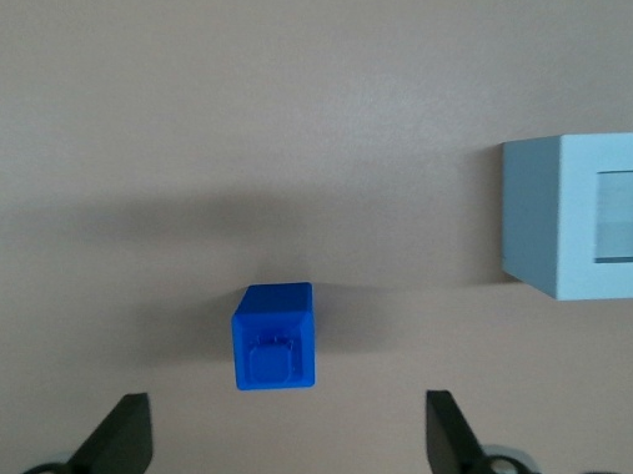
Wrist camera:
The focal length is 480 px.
The extra depth of pixel (623, 146) over pixel (96, 470) is 14 centimetres.
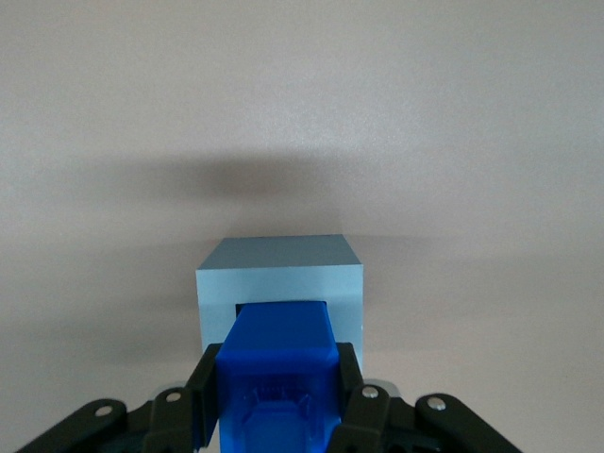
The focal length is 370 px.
The extra depth of pixel (273, 240) over pixel (320, 323) is 10 centimetres.
